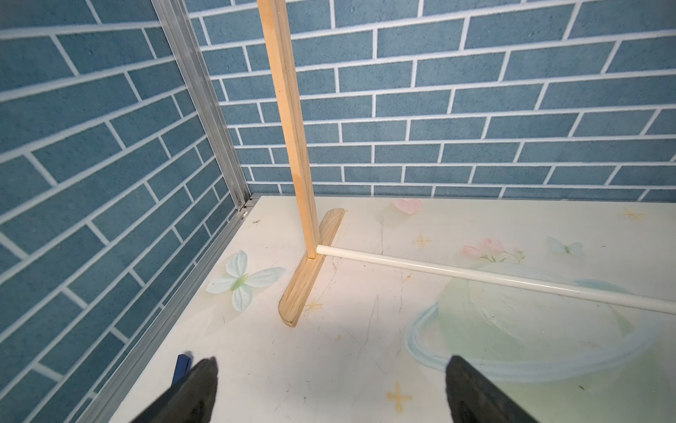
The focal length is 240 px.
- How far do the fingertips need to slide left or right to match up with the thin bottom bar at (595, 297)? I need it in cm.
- 31.5 centimeters right
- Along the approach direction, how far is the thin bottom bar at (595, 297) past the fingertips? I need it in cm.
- roughly 15.2 centimeters
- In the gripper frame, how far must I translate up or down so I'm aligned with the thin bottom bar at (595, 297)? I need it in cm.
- 10.7 centimeters down
